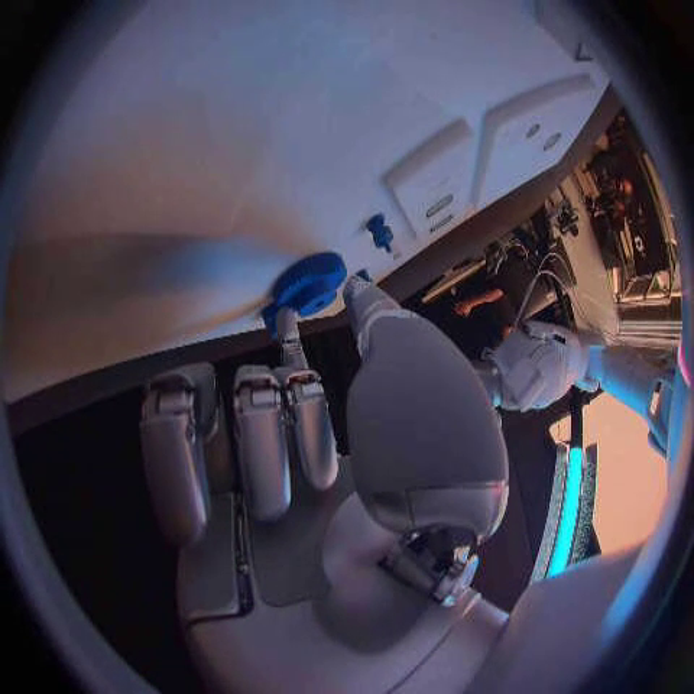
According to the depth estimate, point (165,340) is 4 inches from the camera.
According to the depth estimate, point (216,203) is 2 inches from the camera.
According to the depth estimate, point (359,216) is 4 inches from the camera.
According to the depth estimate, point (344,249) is 6 inches from the camera.
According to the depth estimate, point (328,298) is 6 inches from the camera.
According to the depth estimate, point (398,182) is 3 inches from the camera.
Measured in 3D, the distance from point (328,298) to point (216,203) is 4 inches.
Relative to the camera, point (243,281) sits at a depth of 4 inches.
